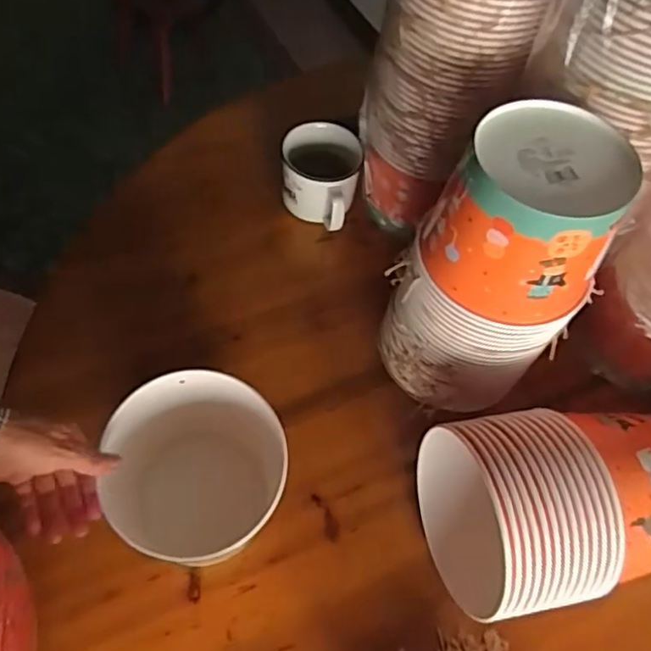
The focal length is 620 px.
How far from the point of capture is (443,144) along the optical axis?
26.68 inches

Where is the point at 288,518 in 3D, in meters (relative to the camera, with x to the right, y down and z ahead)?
(-0.041, 0.197, 0.656)

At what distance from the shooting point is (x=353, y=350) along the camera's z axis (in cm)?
76.3

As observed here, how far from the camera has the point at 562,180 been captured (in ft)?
1.616

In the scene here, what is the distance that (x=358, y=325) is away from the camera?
77.7 centimetres

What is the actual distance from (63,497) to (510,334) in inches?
16.50

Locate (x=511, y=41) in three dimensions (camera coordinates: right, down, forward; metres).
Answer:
(0.170, -0.264, 0.564)

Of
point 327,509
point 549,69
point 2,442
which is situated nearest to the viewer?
point 2,442

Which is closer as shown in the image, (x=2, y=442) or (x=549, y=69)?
(x=2, y=442)

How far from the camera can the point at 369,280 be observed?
804 millimetres

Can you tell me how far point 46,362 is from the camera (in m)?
0.705

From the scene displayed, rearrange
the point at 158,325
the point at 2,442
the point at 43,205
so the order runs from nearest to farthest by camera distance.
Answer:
the point at 2,442 → the point at 158,325 → the point at 43,205

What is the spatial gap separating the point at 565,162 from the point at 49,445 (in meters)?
0.463

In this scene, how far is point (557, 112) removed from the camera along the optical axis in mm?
513

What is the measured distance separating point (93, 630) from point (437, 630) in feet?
1.065

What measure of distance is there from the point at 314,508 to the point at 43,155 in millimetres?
1593

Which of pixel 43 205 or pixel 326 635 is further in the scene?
pixel 43 205

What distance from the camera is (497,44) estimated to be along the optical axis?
0.569 meters

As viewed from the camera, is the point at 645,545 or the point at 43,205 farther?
the point at 43,205

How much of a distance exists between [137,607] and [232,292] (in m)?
0.367

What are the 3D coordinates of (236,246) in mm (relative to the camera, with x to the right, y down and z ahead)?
(-125, -112, 837)

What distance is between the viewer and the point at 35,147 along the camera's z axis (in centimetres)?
180.8

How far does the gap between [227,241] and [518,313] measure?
0.435 meters
